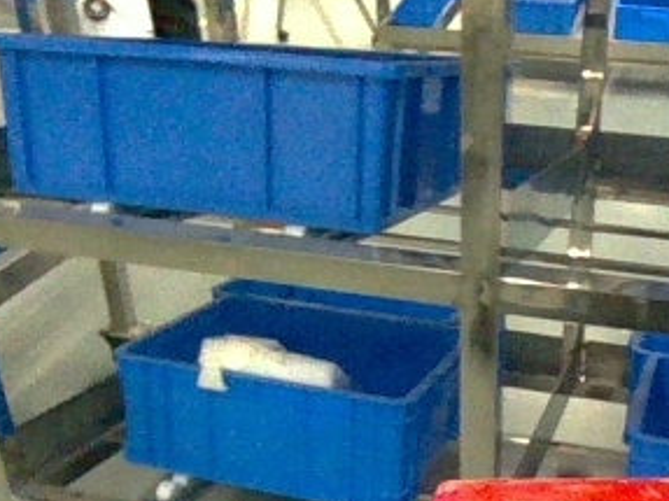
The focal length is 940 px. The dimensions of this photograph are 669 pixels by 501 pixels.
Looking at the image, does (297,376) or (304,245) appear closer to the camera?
(304,245)

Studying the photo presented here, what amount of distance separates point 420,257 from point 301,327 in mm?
592

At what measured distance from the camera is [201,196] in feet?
3.438

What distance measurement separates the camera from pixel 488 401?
938 mm

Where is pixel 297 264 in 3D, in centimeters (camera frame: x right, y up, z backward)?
(-3.5, -1.6, -95.6)

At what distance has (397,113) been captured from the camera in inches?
38.21

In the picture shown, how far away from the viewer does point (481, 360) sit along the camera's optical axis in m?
0.920

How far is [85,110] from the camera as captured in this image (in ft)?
3.529

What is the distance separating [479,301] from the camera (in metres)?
0.890

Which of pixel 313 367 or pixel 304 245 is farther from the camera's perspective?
pixel 313 367

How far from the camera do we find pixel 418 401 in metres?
1.160

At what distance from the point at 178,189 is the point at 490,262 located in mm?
368

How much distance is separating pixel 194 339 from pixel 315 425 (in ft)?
1.115

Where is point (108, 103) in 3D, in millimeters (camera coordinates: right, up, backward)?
(-233, 151, -1061)

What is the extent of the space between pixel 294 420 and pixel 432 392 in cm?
17.9

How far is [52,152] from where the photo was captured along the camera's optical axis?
1.109 metres

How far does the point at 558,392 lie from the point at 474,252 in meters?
0.789

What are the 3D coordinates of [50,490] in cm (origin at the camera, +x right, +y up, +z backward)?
(-37.6, -32.4, -129.7)

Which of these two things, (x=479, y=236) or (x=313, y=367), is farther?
(x=313, y=367)

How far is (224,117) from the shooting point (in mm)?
1008

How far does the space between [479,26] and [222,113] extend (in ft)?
1.035
